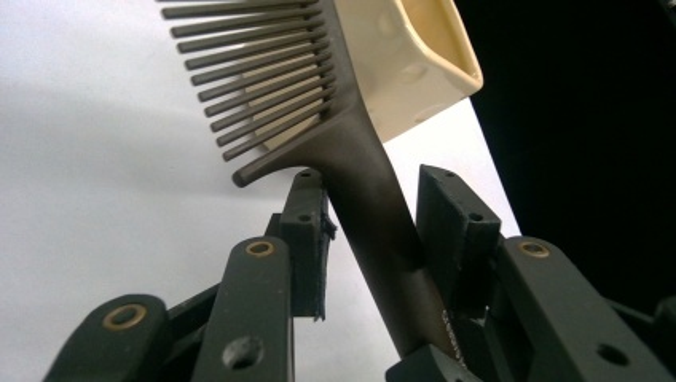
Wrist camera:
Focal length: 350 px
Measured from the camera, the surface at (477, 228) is 79 mm away.
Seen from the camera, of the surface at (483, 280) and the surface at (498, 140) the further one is the surface at (498, 140).
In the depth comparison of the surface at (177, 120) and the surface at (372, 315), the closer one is the surface at (177, 120).
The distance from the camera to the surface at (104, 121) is 148 mm.
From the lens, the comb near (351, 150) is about 95 mm away.
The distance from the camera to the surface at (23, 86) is 132 mm.
